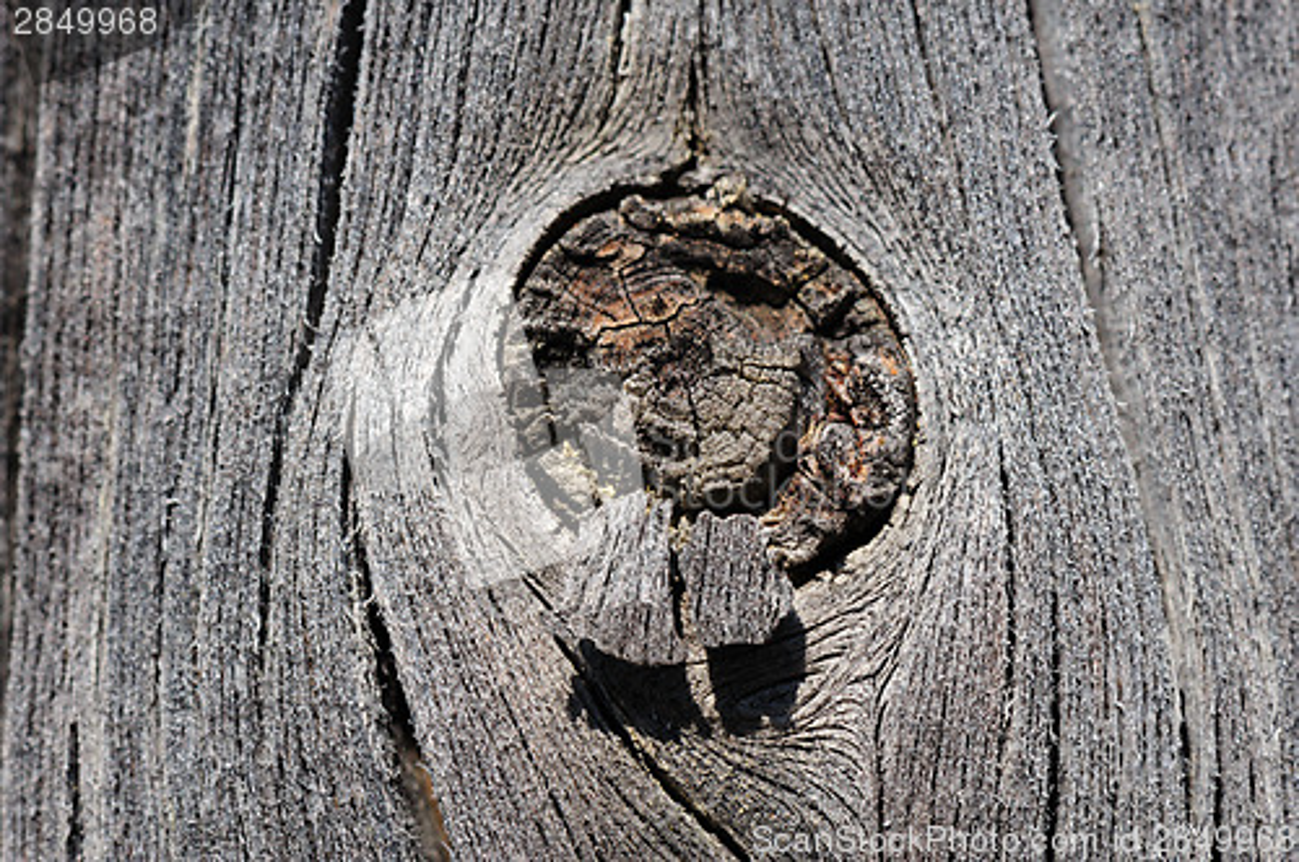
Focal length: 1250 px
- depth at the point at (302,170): 83 millimetres
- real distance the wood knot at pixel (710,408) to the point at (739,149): 17 millimetres
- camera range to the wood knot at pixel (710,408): 80 millimetres
